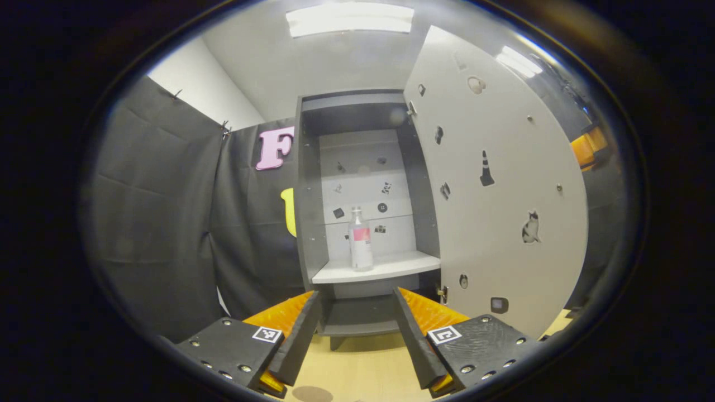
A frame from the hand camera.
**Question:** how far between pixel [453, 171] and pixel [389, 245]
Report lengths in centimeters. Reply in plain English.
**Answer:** Straight-line distance, pixel [453, 171] to pixel [389, 245]: 48.3 cm.

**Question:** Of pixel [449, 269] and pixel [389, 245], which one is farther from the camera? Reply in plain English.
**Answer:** Checking pixel [389, 245] against pixel [449, 269], the farther from the camera turns out to be pixel [389, 245].

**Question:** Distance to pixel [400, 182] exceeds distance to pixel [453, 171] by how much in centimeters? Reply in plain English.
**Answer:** Along the optical axis, pixel [400, 182] lies beyond pixel [453, 171] by 44.0 cm.

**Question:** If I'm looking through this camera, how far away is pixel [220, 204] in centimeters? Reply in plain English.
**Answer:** Pixel [220, 204] has a depth from the camera of 89.6 cm.

